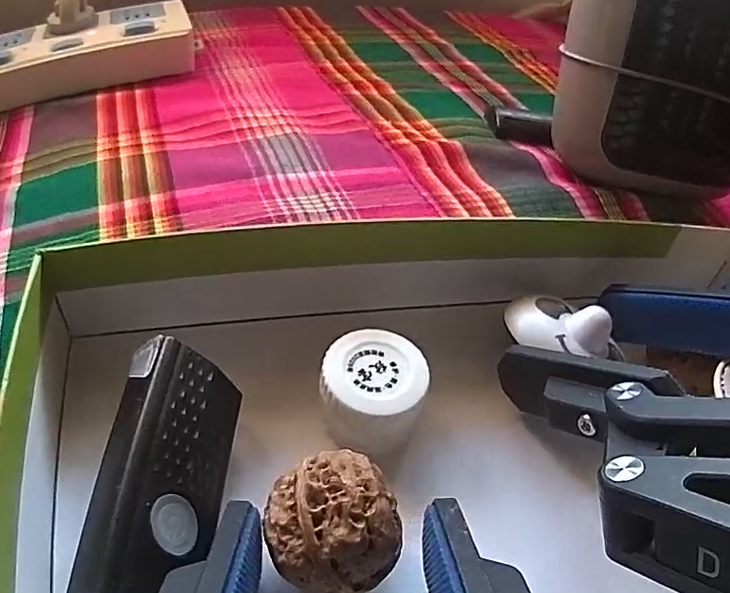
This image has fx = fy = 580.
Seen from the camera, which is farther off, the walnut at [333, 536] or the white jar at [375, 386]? white jar
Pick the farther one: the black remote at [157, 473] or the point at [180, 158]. point at [180, 158]
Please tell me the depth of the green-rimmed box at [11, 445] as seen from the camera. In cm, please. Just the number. 10.3
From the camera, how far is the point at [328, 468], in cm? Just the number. 11.4
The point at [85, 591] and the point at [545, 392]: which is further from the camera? point at [545, 392]
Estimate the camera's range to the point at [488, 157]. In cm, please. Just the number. 26.0
